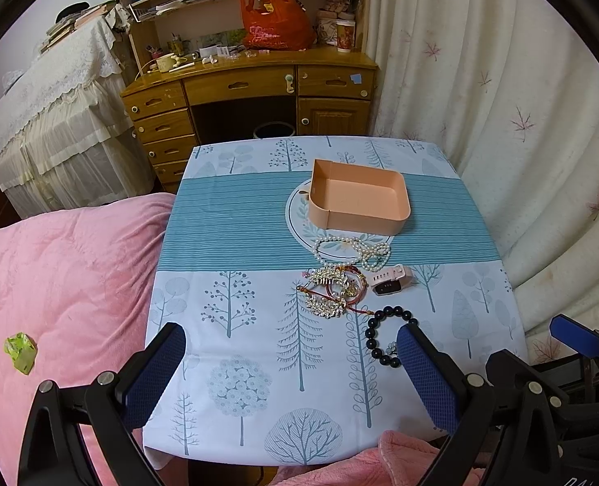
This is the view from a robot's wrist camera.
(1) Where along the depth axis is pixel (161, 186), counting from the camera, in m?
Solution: 1.341 m
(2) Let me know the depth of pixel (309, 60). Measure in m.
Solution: 0.832 m
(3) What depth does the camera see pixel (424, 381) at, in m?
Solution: 0.079 m
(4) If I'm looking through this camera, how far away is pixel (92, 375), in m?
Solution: 0.367 m
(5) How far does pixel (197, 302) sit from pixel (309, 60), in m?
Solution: 0.986 m
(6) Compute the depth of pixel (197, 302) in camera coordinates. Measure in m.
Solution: 0.356 m
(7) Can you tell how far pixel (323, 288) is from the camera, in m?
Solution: 0.370 m
